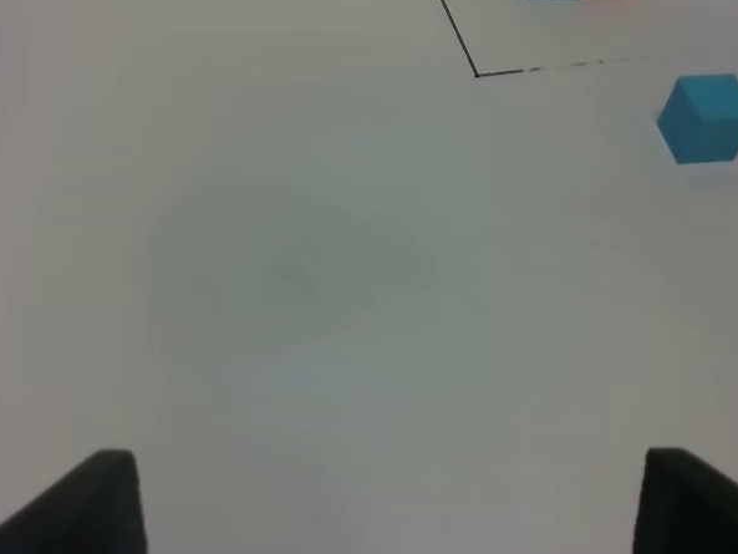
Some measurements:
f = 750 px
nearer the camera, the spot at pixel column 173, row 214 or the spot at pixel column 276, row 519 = spot at pixel column 276, row 519
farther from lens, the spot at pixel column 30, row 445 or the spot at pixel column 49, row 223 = spot at pixel column 49, row 223
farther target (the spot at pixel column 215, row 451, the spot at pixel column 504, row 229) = spot at pixel column 504, row 229
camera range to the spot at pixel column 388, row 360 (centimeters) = 39.1
